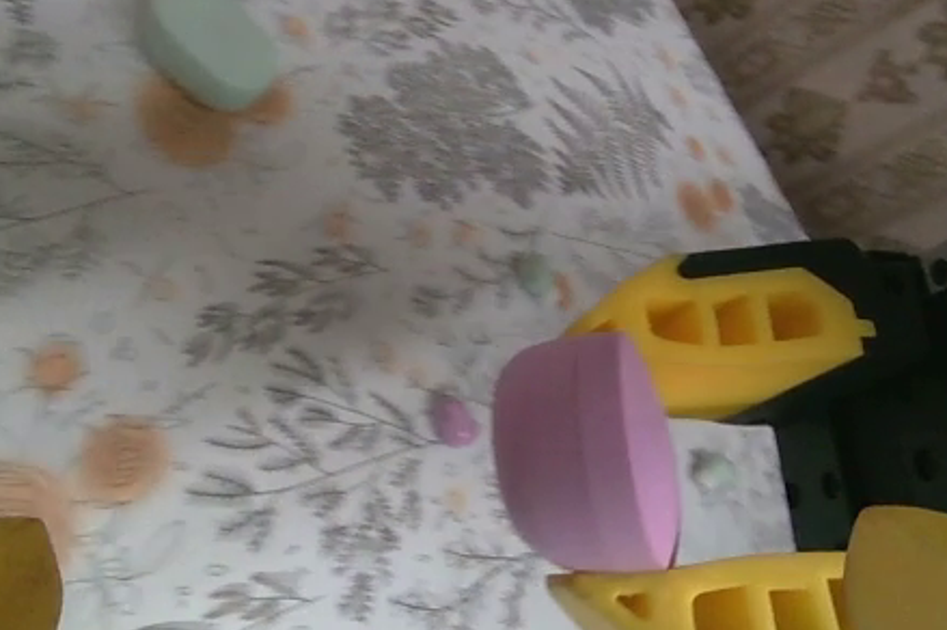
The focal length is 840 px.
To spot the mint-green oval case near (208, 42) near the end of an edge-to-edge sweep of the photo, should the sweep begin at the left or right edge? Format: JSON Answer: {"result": "right"}
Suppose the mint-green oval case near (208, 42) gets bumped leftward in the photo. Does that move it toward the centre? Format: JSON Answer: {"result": "no"}
